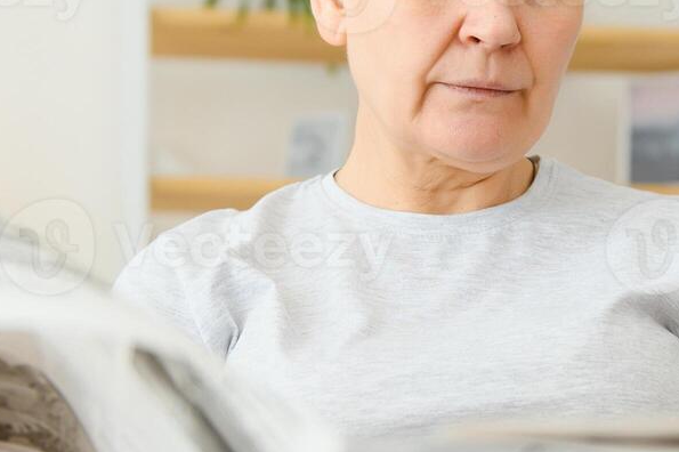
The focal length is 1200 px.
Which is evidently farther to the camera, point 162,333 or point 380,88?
point 380,88

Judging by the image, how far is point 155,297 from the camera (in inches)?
36.5

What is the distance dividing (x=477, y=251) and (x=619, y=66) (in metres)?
1.87

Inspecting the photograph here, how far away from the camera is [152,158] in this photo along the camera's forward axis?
245 centimetres

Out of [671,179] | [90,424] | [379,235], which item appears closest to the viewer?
[90,424]

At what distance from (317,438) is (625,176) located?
2.27 m

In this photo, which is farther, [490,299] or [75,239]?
[75,239]

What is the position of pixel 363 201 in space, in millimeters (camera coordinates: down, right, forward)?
(-21, 21, 1032)

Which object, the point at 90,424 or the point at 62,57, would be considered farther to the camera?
the point at 62,57

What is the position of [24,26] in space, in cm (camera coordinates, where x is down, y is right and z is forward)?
(-42, -67, 265)

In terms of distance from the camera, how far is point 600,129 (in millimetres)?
2768

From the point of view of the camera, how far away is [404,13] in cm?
97

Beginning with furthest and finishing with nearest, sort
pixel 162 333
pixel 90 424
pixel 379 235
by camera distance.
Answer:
1. pixel 379 235
2. pixel 90 424
3. pixel 162 333

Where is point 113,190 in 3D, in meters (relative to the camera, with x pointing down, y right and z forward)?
(-0.08, -0.48, 2.63)

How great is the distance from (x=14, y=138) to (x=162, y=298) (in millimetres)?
1805

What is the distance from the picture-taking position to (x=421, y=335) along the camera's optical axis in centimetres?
87

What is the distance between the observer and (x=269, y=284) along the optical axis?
3.00 ft

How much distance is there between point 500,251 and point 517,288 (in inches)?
1.6

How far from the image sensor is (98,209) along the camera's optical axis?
2.61 m

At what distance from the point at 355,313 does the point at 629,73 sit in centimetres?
204

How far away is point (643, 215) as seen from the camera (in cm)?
99

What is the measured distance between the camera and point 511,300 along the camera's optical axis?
2.98 ft

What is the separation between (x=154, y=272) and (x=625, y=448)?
0.59 meters
